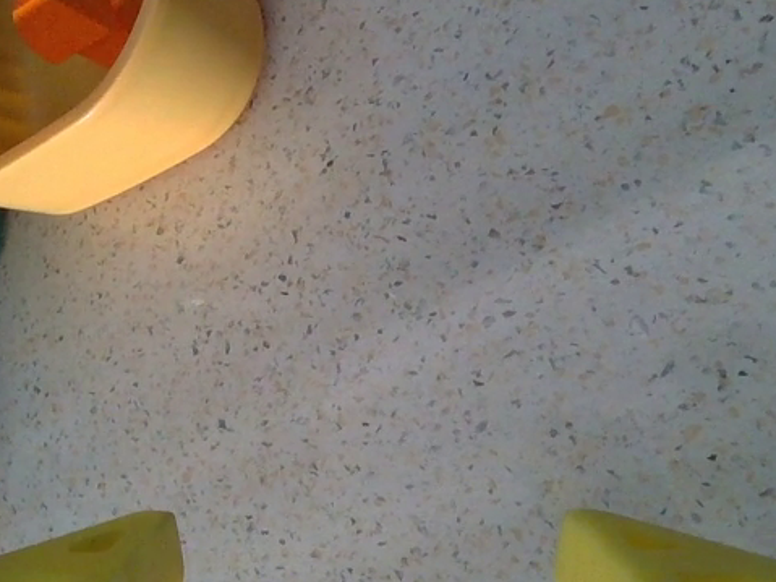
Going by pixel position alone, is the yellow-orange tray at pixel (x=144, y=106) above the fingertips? yes
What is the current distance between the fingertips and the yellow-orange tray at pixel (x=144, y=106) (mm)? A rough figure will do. 155
